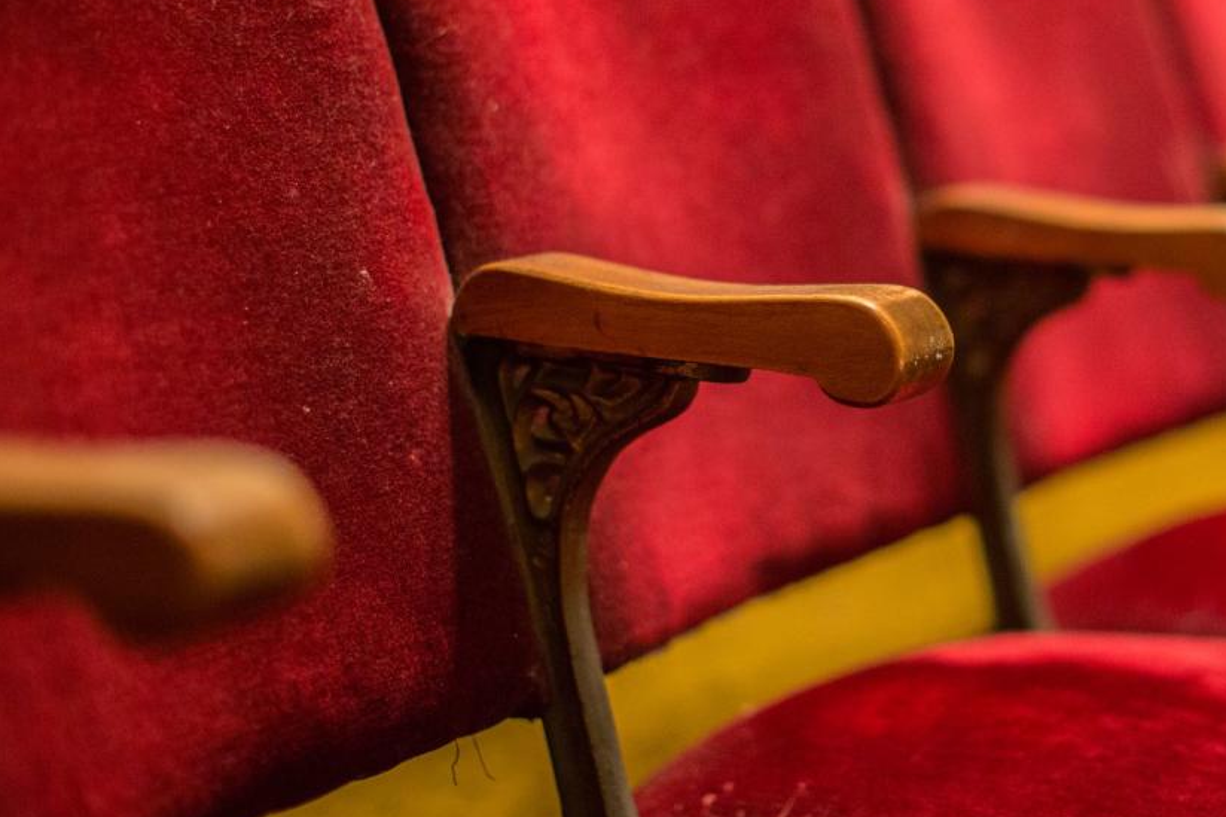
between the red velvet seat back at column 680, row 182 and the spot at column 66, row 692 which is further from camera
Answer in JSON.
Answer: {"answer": "red velvet seat back at column 680, row 182"}
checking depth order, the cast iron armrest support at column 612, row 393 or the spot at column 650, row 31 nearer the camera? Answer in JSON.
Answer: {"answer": "cast iron armrest support at column 612, row 393"}
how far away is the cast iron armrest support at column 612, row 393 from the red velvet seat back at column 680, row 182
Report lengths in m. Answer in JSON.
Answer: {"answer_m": 0.21}
